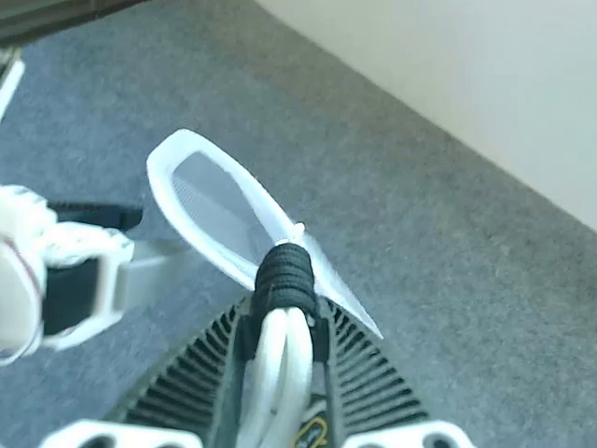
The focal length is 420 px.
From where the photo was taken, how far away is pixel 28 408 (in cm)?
31.6

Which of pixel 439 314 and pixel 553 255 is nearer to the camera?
pixel 439 314

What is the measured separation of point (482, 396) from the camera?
34.6 cm

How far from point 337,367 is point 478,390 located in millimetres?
306

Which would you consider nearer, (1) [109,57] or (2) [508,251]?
(2) [508,251]

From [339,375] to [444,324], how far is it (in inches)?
12.36

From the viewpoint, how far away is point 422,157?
489mm

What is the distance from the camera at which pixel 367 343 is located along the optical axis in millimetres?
102

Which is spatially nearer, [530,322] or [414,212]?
[530,322]

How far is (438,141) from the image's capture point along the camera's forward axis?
1.654 ft

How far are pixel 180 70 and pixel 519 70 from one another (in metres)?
0.395

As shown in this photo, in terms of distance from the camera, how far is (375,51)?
52.8 cm

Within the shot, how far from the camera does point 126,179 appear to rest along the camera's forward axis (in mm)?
439

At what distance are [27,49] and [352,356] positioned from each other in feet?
2.081

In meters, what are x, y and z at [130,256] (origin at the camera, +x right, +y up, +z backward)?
(-0.078, -0.014, -0.184)

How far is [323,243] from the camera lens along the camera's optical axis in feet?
1.360

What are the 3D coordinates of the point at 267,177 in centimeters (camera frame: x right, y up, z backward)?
(-4.6, 5.1, -45.5)
